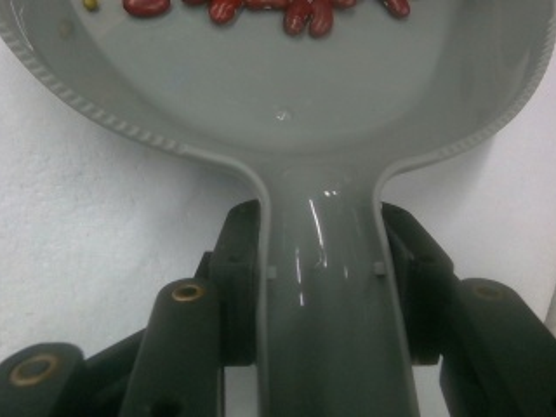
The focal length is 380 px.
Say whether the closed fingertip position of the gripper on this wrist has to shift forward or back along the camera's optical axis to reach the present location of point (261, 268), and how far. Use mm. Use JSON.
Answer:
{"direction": "back", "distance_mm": 35}

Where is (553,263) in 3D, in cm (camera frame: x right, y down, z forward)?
(9.6, 1.9, 13.0)

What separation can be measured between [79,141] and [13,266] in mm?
39

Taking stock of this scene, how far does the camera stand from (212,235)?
0.111m

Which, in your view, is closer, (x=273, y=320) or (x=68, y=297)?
(x=273, y=320)

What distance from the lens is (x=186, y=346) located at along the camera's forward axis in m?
0.057

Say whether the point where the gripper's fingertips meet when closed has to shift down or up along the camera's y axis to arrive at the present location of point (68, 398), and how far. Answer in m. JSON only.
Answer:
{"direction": "down", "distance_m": 0.020}

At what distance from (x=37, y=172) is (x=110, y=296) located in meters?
0.042

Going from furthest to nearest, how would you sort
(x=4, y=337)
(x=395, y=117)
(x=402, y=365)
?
(x=395, y=117)
(x=4, y=337)
(x=402, y=365)

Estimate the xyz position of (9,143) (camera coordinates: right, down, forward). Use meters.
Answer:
(-0.078, -0.019, 0.109)

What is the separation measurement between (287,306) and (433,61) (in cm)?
10.2

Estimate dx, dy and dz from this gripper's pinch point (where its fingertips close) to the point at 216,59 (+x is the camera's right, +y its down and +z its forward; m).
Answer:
(-0.029, -0.051, 0.001)

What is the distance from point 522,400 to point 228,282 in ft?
0.157

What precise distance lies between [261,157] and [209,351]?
5.6cm

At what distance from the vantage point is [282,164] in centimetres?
9.7

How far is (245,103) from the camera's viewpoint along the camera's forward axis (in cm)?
11.0

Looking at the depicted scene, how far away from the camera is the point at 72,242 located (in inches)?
4.09

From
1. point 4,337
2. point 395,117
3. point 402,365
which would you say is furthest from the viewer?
point 395,117

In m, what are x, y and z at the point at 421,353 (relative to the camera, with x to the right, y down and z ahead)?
(0.028, 0.029, 0.074)

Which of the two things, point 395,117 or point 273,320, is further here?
point 395,117

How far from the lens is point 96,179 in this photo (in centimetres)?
11.0

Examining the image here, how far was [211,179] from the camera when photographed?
104 millimetres

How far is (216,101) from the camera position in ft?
0.355

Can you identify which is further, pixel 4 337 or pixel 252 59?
pixel 252 59

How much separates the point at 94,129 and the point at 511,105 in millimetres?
120

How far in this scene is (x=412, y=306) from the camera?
74 millimetres

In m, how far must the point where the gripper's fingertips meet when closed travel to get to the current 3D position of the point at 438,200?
0.048
